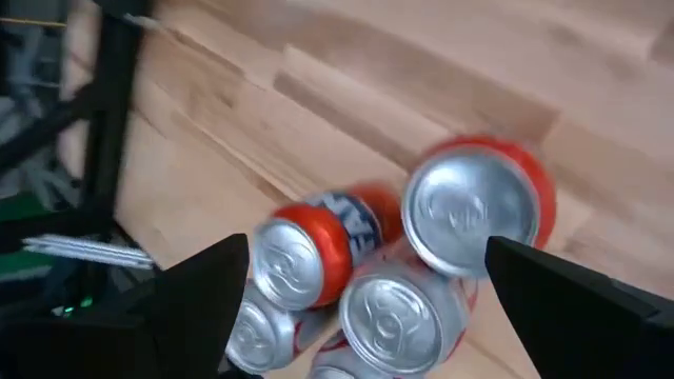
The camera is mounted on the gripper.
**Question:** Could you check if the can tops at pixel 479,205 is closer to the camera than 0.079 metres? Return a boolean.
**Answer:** false

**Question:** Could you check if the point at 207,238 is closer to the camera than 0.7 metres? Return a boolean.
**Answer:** true

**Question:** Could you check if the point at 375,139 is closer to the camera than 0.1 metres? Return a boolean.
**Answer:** false

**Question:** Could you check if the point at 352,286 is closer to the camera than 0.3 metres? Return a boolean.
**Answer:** true

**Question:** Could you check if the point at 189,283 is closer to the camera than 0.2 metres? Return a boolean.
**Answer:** true

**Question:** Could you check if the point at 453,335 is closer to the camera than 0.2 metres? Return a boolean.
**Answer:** true

